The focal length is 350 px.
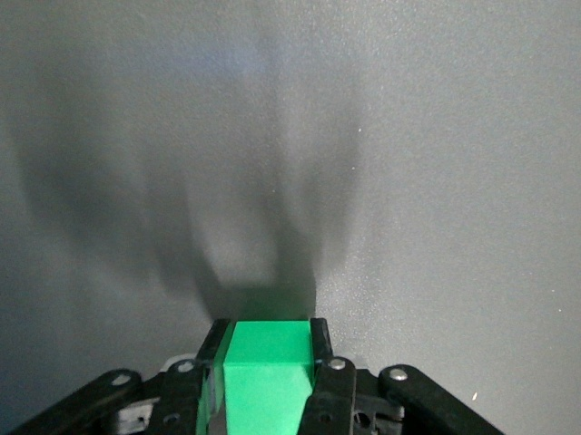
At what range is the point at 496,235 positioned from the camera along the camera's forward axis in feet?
0.53

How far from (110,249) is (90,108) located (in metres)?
0.06

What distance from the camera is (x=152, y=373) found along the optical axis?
6.99 inches

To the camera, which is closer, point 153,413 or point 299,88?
point 153,413

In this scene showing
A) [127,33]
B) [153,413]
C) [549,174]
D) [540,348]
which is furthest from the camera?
[540,348]

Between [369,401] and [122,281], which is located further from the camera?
[122,281]

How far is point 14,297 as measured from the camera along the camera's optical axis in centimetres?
16.2

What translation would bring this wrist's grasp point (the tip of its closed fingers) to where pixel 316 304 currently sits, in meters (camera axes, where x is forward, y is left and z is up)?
(0.006, -0.021, 0.022)

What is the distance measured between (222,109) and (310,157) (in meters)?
0.04

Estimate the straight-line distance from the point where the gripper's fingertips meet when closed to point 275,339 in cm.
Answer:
2.8

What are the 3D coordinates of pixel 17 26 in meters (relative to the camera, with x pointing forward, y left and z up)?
(0.129, 0.101, 0.072)

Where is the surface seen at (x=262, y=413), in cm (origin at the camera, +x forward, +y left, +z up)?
(12.9, 1.1, -7.1)

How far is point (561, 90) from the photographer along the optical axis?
144 mm

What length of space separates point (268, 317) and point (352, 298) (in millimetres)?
42

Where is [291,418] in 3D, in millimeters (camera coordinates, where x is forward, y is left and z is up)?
(129, 1, -73)

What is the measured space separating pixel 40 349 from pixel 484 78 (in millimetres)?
237

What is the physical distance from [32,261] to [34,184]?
36 millimetres

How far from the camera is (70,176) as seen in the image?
0.15 metres

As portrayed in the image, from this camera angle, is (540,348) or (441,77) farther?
(540,348)

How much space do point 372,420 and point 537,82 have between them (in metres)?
0.14

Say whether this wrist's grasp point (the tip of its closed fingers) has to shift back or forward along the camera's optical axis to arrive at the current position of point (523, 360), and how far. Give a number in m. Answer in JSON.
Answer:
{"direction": "forward", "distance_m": 0.021}

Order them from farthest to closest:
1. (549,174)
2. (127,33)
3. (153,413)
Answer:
(549,174)
(127,33)
(153,413)

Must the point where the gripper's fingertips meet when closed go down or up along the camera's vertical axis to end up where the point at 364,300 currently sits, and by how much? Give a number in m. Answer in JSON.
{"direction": "up", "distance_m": 0.024}

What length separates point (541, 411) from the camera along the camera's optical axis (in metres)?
0.20

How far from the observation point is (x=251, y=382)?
0.414 ft

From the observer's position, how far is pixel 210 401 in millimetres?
123

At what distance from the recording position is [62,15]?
128 millimetres
